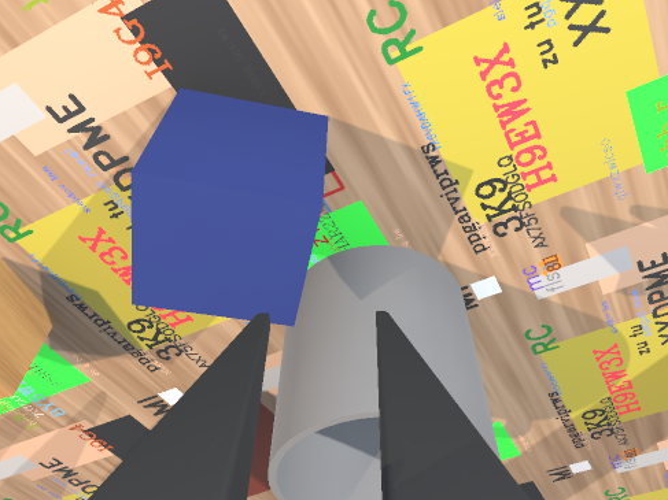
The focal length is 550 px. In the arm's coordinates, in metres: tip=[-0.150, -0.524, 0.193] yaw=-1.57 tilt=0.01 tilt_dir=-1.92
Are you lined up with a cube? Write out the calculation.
Cube: at (227, 207)
Spot straight below the gripper: (333, 111)
Offset right in the image ≈ -0.030 m
Offset up in the image ≈ -0.003 m
Image right, in the arm's axes = (cos(yaw), sin(yaw)) = (cos(-1.57), sin(-1.57)) = (0.001, -1.000)
Image up, in the arm's axes = (-sin(yaw), cos(yaw)) = (1.000, 0.001)
Move = offset right · image right + offset up · image up = -0.030 · (0.001, -1.000) + (-0.003) · (1.000, 0.001) = (-0.003, 0.030) m
Target = tip + move = (-0.150, -0.524) + (-0.003, 0.030) = (-0.153, -0.494) m
Distance to move = √((-0.003)² + 0.030²) = 0.030 m
Lined up (within 0.02 m)? 0.030 ≥ 0.02, so no
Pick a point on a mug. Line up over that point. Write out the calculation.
Mug: at (346, 369)
Spot straight below the gripper: (333, 111)
Offset right in the image ≈ 0.004 m
Offset up in the image ≈ -0.071 m
Image right, in the arm's axes = (cos(yaw), sin(yaw)) = (cos(-1.57), sin(-1.57)) = (0.001, -1.000)
Image up, in the arm's axes = (-sin(yaw), cos(yaw)) = (1.000, 0.001)
Move = offset right · image right + offset up · image up = 0.004 · (0.001, -1.000) + (-0.071) · (1.000, 0.001) = (-0.071, -0.004) m
Target = tip + move = (-0.150, -0.524) + (-0.071, -0.004) = (-0.221, -0.528) m
Distance to move = √((-0.071)² + (-0.004)²) = 0.071 m
Lined up before the move (within 0.02 m)? 0.071 ≥ 0.02, so no
